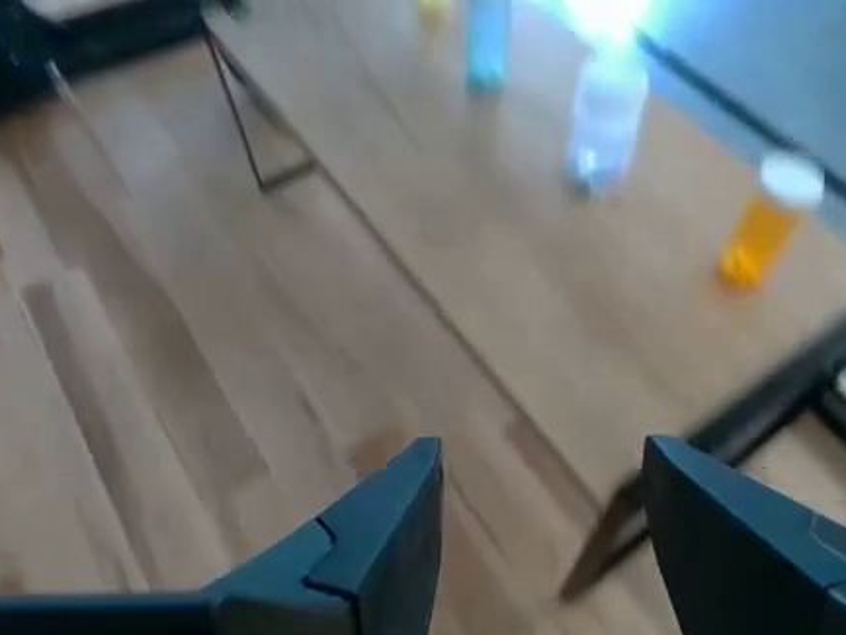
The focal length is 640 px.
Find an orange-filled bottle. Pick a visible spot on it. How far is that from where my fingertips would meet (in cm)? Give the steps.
Where the fingertips would meet: at (555, 460), depth ≈ 10.9 cm
Orange-filled bottle: at (786, 198), depth ≈ 25.4 cm
Ahead = object depth − fingertip depth = 25.4 − 10.9 = 14.5 cm
Right of the fingertips ≈ 10.7 cm
Down from the fingertips ≈ -8.1 cm
Total distance = √(ahead² + right² + down²) = √(14.5² + 10.7² + (-8.1)²) = 19.8 cm
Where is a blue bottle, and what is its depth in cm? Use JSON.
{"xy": [487, 59], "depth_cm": 35.8}
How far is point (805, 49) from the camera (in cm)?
209.3
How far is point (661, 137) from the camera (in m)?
0.36
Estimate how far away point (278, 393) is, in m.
0.43
